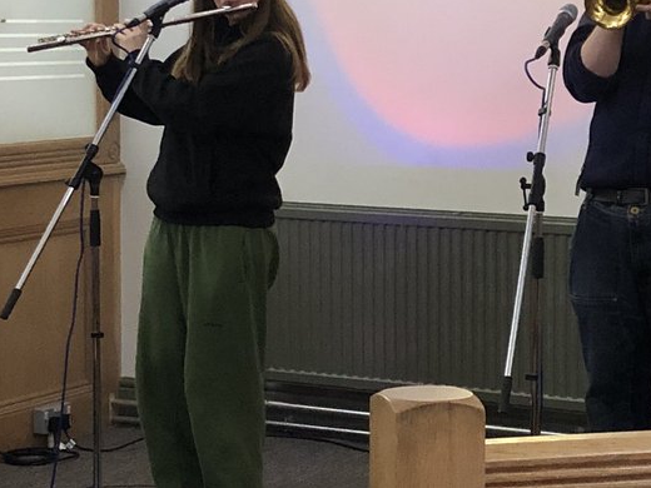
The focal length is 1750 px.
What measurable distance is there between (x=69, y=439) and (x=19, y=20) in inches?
50.6

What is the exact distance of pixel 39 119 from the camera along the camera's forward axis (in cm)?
546

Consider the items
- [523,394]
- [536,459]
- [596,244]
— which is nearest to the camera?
[536,459]

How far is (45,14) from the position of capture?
5426mm

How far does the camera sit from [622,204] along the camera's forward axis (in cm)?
345

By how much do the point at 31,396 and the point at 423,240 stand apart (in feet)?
4.29

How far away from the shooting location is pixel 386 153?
5394mm

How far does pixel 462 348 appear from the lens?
5277 millimetres

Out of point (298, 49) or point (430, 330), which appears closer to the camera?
point (298, 49)

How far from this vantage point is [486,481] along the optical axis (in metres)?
1.31

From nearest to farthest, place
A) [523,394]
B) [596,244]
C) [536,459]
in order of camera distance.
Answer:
[536,459] < [596,244] < [523,394]

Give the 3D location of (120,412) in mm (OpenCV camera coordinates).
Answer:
(-673, 555, 5788)

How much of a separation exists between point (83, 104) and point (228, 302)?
1808 millimetres

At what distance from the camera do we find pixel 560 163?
5127 mm

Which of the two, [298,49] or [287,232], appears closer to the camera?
[298,49]

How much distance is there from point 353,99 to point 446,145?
0.35m

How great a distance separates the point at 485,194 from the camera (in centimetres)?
523

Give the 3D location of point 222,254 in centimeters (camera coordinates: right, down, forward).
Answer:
(-23, 2, 398)

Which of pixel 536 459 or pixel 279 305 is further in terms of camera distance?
pixel 279 305

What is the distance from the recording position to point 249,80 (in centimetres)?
391

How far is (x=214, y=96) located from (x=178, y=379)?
690 millimetres

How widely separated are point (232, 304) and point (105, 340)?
1.86 meters

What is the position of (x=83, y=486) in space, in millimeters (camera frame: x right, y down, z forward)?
(-683, 684, 4963)
